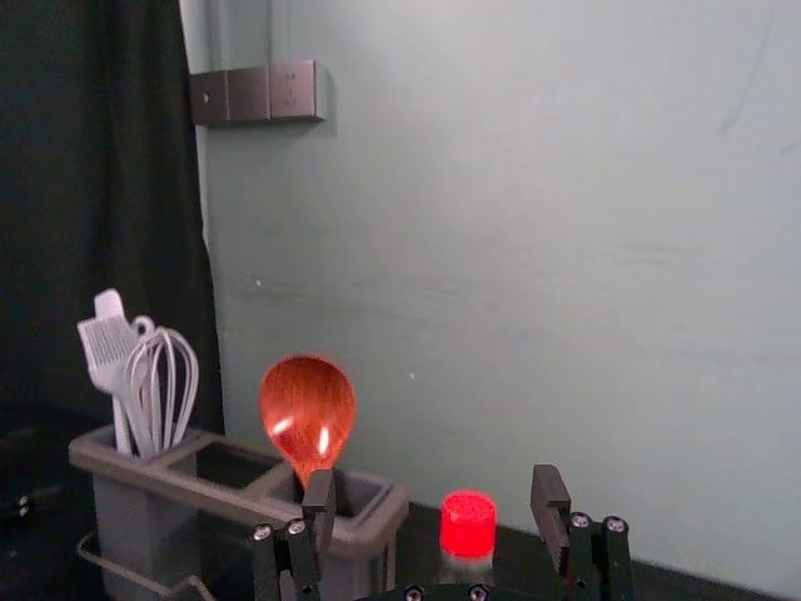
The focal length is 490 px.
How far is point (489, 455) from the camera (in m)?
0.840
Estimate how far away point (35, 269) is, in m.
0.785
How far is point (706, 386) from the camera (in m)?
0.698
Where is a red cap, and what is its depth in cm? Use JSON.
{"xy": [468, 510], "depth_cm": 25.9}
